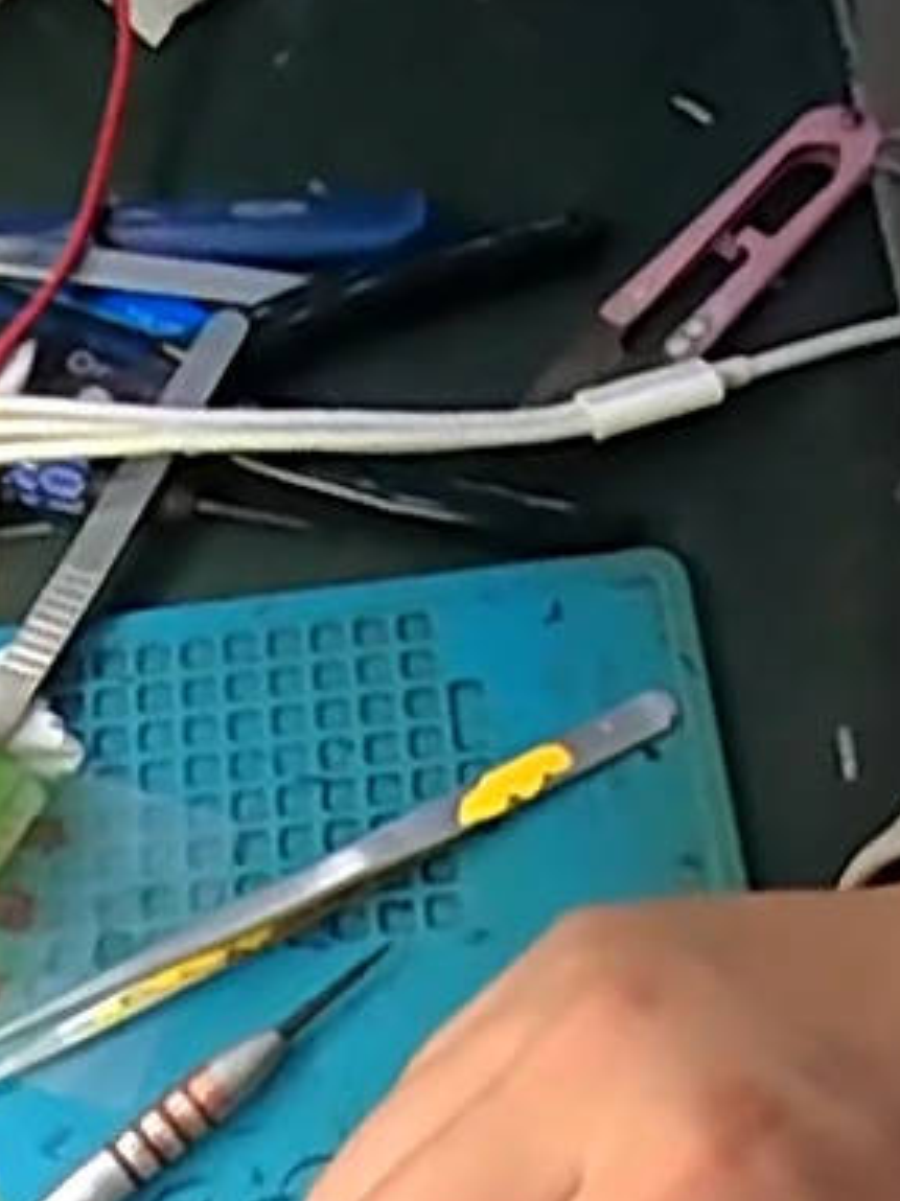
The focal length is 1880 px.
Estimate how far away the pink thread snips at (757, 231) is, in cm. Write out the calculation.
Edge pixels: (857, 109), (626, 340)
Actual span: about 6.5 cm
Apparent span = sqrt((857 - 626)^2 + (340 - 109)^2) = 327 px
Distance = focal length * actual span / apparent span = 1880 * 6.5 / 327 = 37.4 cm
